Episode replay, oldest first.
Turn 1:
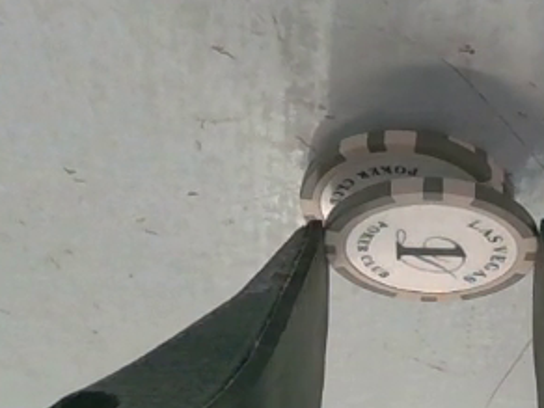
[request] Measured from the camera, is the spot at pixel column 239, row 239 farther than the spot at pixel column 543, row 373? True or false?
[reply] True.
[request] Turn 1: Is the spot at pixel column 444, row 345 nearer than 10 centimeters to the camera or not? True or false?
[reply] False.
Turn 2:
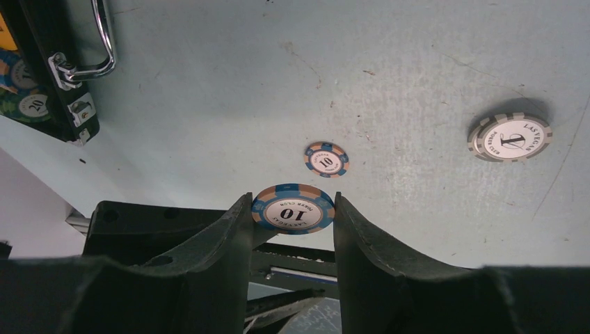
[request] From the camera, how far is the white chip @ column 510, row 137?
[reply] Approx. 19.0 centimeters.
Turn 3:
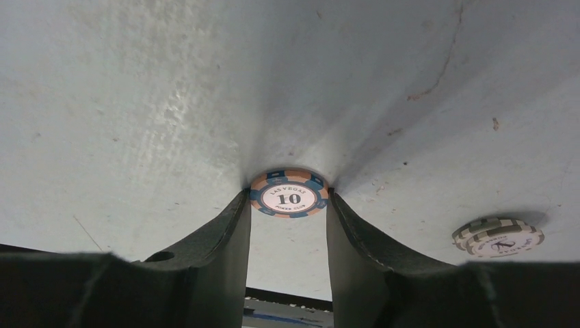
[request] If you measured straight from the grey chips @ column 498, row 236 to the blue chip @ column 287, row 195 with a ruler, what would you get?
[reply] Approx. 12.4 centimeters.
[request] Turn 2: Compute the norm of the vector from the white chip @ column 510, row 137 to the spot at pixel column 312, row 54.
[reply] Approx. 13.9 centimeters.
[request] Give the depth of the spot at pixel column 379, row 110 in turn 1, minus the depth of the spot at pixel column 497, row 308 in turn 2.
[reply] 11.2 centimeters.
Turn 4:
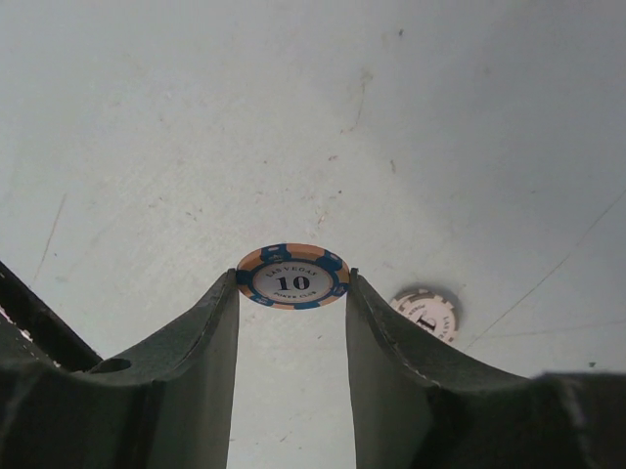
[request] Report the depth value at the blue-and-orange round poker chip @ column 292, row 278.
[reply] Approx. 14.2 centimeters.
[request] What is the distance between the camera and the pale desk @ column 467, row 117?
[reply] Approx. 25.5 centimeters.
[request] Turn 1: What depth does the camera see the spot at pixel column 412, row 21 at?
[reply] Approx. 12.7 centimeters.
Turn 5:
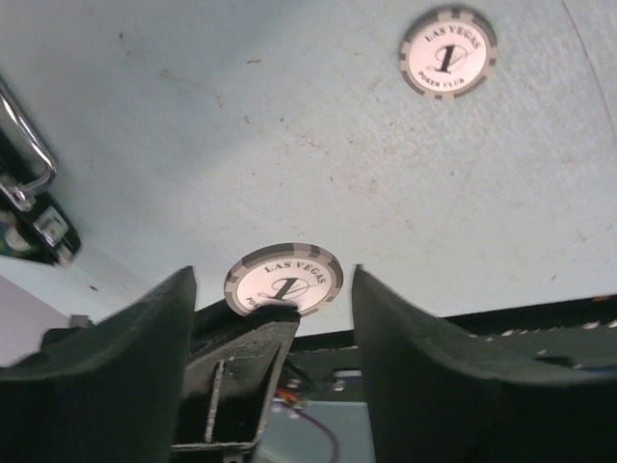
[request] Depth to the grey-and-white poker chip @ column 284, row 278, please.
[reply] Approx. 13.6 centimeters.
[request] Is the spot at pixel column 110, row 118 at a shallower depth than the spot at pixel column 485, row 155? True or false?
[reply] False.
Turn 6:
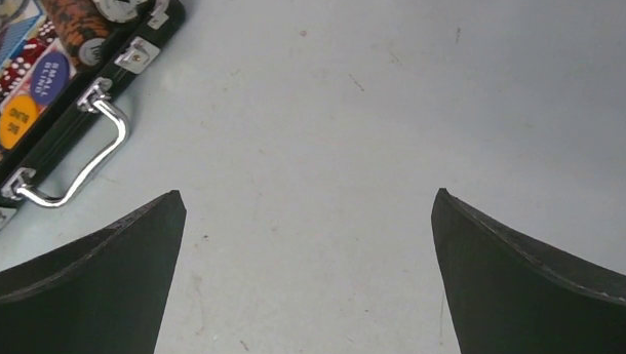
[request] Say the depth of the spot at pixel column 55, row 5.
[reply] Approx. 35.3 centimeters.
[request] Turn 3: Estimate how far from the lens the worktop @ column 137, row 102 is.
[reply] Approx. 10.4 centimeters.
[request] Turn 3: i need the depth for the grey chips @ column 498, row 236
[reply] Approx. 16.5 centimeters.
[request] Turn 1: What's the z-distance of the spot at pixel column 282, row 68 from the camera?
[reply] Approx. 14.1 centimeters.
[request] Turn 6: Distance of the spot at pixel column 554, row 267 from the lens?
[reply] Approx. 8.7 centimeters.
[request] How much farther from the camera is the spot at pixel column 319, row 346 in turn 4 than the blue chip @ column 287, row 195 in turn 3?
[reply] 14.5 centimeters.
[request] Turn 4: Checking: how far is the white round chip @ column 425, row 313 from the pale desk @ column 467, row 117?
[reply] Approx. 12.2 centimeters.
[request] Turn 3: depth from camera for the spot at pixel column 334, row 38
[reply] Approx. 8.5 centimeters.
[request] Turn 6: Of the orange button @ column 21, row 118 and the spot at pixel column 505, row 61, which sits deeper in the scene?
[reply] The orange button @ column 21, row 118.
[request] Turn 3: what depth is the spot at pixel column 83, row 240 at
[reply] Approx. 19.8 centimeters.
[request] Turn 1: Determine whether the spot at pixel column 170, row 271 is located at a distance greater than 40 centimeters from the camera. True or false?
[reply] False.
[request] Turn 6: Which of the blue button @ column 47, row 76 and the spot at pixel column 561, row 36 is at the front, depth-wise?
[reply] The spot at pixel column 561, row 36.
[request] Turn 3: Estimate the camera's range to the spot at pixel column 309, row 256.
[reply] Approx. 21.6 centimeters.
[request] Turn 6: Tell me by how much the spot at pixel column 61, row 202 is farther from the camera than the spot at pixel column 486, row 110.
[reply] Approx. 12.1 centimeters.
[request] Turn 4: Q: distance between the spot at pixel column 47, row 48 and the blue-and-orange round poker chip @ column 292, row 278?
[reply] Approx. 24.2 centimeters.
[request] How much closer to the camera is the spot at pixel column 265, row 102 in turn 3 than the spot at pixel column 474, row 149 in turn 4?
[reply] 15.4 centimeters.
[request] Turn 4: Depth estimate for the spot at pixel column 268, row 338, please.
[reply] Approx. 29.0 centimeters.
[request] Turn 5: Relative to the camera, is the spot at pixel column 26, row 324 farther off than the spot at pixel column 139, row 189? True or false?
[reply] True.
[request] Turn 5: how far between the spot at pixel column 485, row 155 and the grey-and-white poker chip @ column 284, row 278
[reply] Approx. 14.2 centimeters.
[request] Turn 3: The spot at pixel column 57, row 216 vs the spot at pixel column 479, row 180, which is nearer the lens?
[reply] The spot at pixel column 479, row 180.
